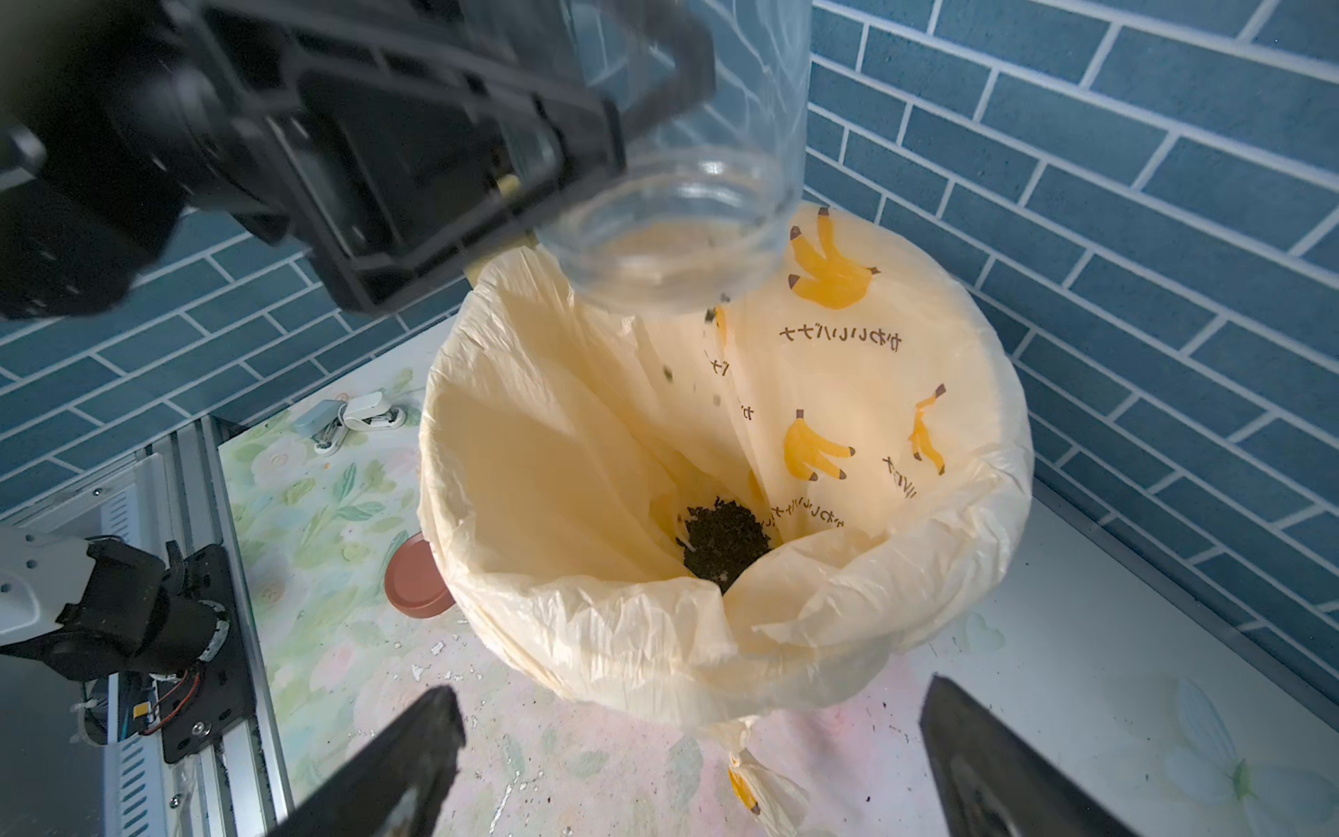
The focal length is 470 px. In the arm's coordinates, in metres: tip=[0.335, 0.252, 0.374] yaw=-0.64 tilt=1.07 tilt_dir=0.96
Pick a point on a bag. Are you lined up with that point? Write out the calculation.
Bag: pixel (825, 402)
Spot straight below the gripper: (691, 732)
Error right in the image ≈ 0.094 m
Error up in the image ≈ 0.196 m
Image right, in the arm's axes = (cos(yaw), sin(yaw)) = (cos(-0.64), sin(-0.64)) = (0.802, -0.597)
Image up, in the arm's axes = (-sin(yaw), cos(yaw)) = (0.597, 0.802)
Move = error right × image right + error up × image up = 0.094 × (0.802, -0.597) + 0.196 × (0.597, 0.802) = (0.192, 0.101) m
New position = tip + move = (0.335, 0.252) + (0.192, 0.101) = (0.527, 0.353) m
Length of the move = √(0.192² + 0.101²) = 0.217 m
Lined up (within 0.02 m)? 0.217 ≥ 0.02, so no
